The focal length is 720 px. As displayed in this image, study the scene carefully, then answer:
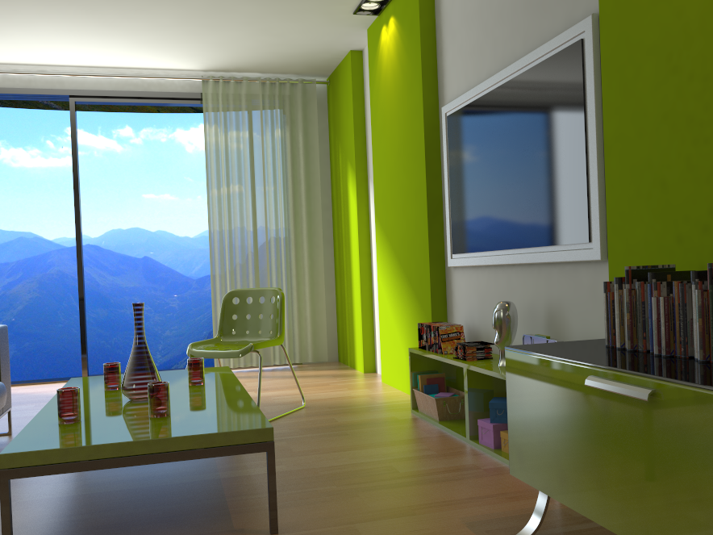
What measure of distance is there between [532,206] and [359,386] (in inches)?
95.4

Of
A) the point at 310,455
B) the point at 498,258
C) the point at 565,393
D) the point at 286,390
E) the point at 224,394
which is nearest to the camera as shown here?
the point at 565,393

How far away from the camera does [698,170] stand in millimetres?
2112

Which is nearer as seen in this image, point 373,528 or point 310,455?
point 373,528

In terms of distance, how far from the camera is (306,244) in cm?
649

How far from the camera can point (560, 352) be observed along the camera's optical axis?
6.72ft

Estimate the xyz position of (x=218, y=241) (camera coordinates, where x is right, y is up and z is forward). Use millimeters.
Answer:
(-1211, 225, 6286)

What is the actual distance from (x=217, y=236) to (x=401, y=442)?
337 cm

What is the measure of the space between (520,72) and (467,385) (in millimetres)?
1469

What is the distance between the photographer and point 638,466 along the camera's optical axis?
1616 millimetres

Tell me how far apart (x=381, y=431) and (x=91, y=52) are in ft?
12.7

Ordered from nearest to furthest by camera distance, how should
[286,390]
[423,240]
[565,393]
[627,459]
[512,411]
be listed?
[627,459], [565,393], [512,411], [423,240], [286,390]

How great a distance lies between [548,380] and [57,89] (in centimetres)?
543

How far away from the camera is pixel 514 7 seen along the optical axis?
3369 millimetres

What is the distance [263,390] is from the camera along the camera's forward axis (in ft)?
17.1

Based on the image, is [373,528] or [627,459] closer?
[627,459]

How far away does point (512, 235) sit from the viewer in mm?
3404

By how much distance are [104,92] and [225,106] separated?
1.02m

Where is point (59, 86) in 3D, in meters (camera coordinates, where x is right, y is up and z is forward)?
(-2.51, 1.53, 6.11)

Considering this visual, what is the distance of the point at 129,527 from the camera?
2.42 m

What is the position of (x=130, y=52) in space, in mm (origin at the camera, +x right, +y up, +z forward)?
(-1787, 1694, 5706)

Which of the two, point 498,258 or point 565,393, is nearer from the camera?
point 565,393

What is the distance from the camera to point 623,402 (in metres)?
1.66
